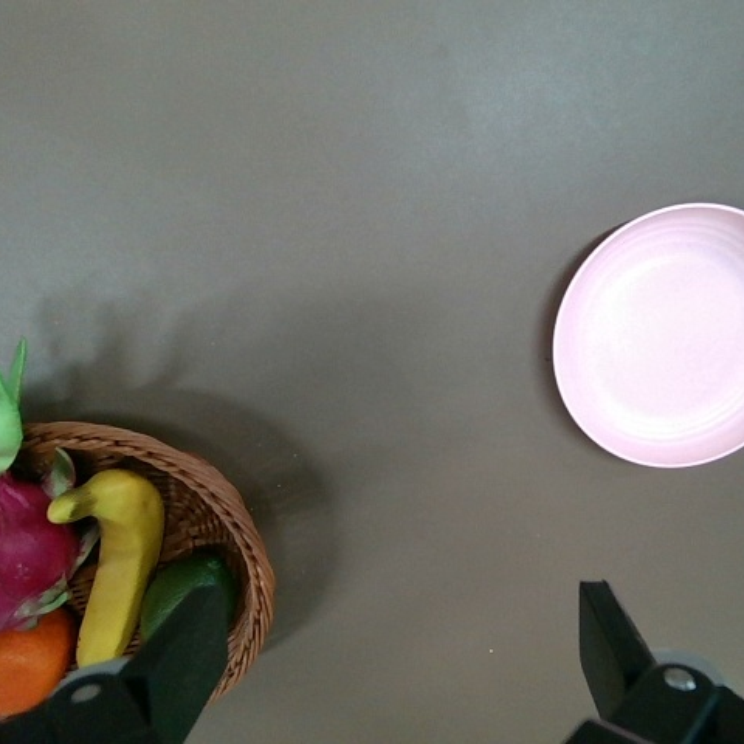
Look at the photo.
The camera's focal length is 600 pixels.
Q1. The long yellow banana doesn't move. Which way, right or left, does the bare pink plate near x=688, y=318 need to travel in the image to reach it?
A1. left

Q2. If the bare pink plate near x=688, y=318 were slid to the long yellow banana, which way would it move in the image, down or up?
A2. down

